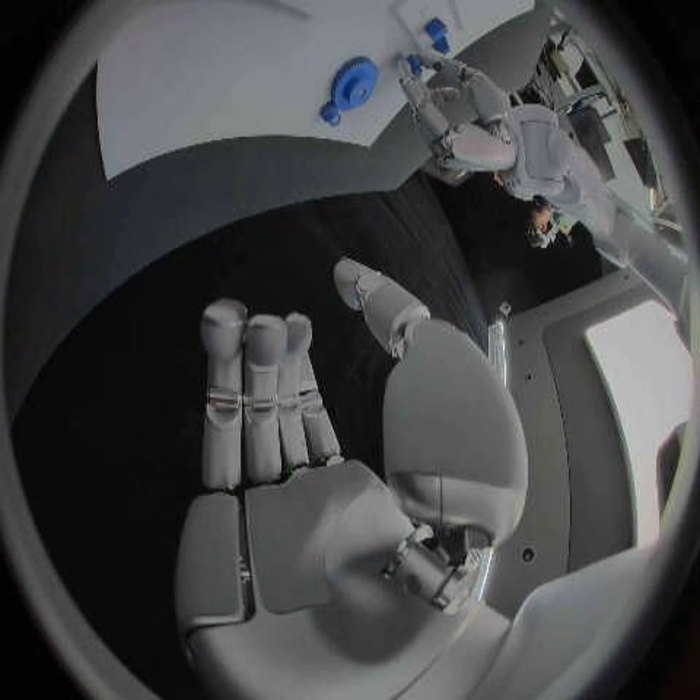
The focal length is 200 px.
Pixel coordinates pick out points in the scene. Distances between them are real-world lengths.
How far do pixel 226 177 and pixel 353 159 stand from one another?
257 millimetres

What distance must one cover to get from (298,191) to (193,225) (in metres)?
0.191

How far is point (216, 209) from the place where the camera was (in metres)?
0.198

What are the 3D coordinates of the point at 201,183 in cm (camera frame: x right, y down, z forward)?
(-15.4, -14.3, 14.7)

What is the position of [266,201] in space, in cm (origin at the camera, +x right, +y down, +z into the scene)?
(-12.7, -18.9, 26.6)

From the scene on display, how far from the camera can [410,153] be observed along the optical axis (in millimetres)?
433

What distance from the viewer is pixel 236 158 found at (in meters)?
0.157

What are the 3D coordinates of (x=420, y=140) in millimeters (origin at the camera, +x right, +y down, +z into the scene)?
(199, -437, 380)

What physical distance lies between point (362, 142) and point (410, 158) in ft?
0.972

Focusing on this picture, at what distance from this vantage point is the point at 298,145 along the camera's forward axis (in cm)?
20.2

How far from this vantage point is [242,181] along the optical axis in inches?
7.63

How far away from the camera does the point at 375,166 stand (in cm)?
40.2

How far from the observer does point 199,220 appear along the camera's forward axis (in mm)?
188

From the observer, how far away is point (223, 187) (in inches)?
7.00

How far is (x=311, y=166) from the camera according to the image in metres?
0.265
